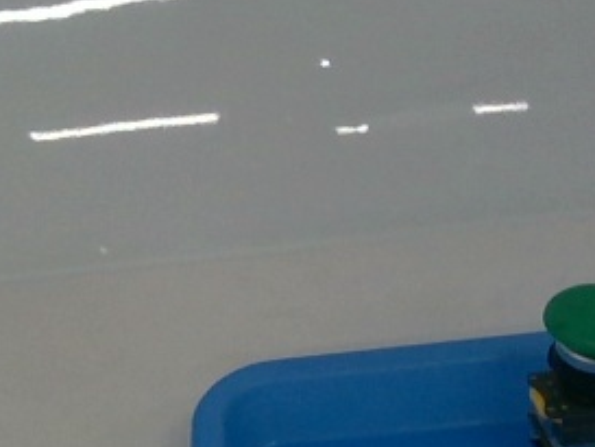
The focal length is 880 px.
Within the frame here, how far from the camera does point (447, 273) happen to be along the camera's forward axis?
499 mm

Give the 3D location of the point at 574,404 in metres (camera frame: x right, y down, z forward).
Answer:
(0.101, 0.068, 0.339)

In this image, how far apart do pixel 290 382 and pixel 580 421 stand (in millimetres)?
115

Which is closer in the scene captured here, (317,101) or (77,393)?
(77,393)

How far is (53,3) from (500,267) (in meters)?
0.298

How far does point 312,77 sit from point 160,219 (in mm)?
124

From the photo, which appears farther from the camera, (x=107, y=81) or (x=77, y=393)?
(x=107, y=81)

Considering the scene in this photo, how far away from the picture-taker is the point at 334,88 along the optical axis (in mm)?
531

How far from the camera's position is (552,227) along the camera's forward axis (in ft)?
1.749

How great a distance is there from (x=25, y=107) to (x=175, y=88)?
0.093 meters

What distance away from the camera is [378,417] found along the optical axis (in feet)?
1.255

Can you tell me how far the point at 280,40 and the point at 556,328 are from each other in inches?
10.50

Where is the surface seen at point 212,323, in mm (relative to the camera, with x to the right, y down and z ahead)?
(-47, 54, 473)

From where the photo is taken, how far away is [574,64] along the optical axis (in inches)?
21.18

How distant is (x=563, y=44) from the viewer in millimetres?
536

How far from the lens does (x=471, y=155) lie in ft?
1.776

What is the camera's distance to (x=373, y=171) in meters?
0.539

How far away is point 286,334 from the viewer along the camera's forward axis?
460 millimetres

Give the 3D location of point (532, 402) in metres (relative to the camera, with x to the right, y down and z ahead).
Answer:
(0.089, 0.069, 0.348)

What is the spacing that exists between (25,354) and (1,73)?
6.92 inches

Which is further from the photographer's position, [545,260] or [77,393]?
[545,260]
